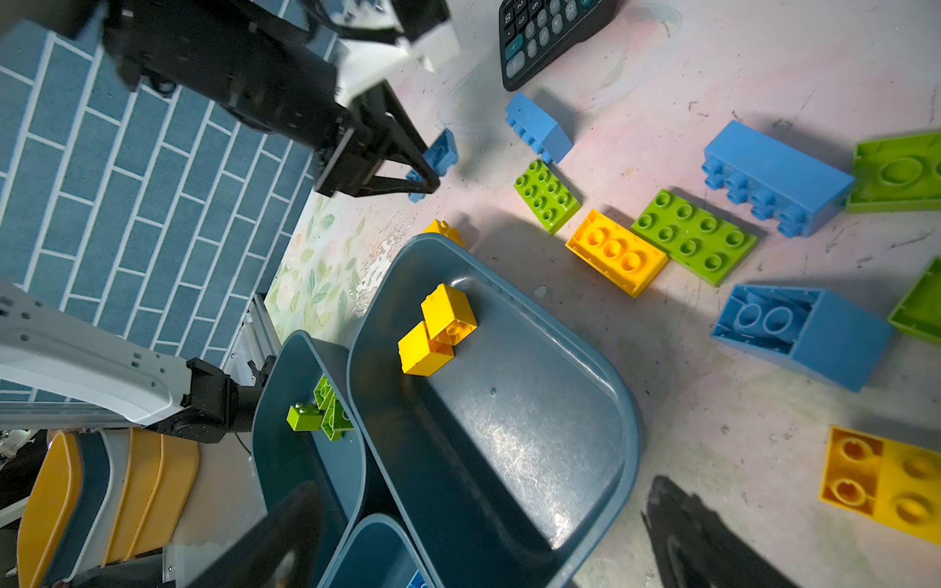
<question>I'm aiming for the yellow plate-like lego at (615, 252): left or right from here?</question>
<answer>right</answer>
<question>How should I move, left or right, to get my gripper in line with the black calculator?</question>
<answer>right</answer>
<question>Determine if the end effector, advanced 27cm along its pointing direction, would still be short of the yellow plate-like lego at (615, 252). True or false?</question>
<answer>false</answer>
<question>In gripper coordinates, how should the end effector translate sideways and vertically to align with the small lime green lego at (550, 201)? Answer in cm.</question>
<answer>right by 6.5cm; up by 3.7cm</answer>
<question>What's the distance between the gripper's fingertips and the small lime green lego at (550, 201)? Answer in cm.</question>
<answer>~23.4cm</answer>
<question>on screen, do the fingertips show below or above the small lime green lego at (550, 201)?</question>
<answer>below</answer>
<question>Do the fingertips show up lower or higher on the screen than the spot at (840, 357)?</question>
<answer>lower</answer>
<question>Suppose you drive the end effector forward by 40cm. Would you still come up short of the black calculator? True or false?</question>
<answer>false</answer>
